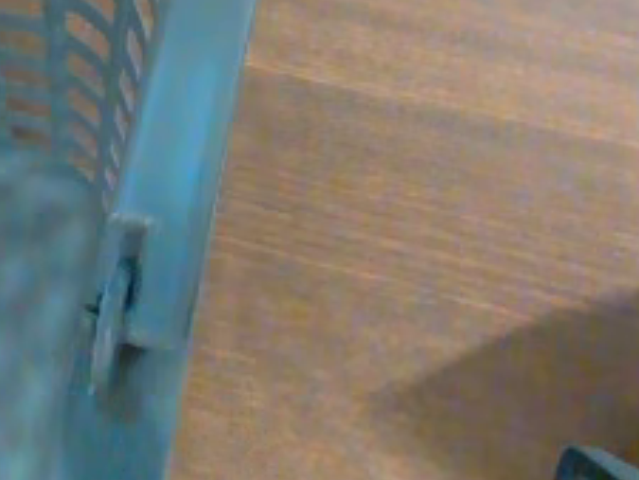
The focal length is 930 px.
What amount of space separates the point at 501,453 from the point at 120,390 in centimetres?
32.5

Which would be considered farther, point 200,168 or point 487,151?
point 487,151

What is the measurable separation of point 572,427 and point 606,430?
1.5cm

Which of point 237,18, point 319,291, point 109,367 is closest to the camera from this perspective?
point 109,367

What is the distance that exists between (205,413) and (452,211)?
0.159 m

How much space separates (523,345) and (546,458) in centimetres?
5.1

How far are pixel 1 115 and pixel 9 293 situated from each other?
0.077 metres

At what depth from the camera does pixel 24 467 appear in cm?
35.8

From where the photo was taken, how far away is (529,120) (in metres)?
0.508

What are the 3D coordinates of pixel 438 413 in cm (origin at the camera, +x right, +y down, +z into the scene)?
(5.0, 7.7, 44.3)

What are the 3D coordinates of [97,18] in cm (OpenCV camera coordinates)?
(-7.2, -7.3, 29.5)

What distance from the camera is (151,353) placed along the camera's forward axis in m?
0.145

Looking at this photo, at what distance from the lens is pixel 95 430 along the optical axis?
0.462 ft

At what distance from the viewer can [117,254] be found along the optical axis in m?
0.145

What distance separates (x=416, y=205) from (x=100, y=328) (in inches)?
13.66

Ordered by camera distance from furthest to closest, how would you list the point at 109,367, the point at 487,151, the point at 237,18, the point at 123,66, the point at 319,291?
1. the point at 487,151
2. the point at 319,291
3. the point at 123,66
4. the point at 237,18
5. the point at 109,367

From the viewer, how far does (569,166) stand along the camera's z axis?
50.2 cm

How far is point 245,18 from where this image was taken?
0.170 metres

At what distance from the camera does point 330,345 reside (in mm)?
445

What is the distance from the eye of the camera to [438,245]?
0.473m

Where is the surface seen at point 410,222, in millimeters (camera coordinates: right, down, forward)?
(42, -9, 475)

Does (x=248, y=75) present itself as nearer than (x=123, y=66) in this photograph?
No
